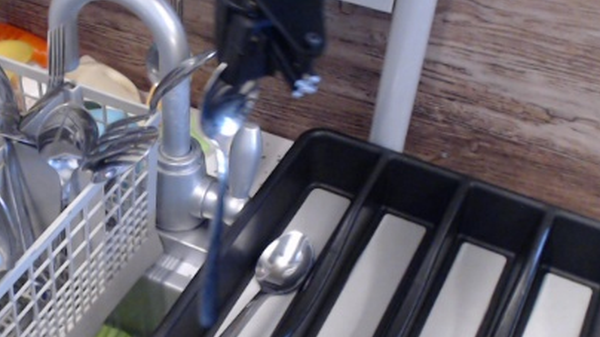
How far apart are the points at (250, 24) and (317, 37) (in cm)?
3.6
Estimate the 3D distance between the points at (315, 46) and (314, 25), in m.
0.012
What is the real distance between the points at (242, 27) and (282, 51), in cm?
2.2
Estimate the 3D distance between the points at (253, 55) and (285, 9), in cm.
3.4
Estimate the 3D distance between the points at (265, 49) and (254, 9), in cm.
1.9
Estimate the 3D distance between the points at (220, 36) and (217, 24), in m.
0.006
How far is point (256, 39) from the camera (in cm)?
40.5
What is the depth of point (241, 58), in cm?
41.9
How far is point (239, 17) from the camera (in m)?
0.407
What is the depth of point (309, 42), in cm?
37.8
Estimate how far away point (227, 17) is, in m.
0.426
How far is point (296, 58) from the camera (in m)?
0.397
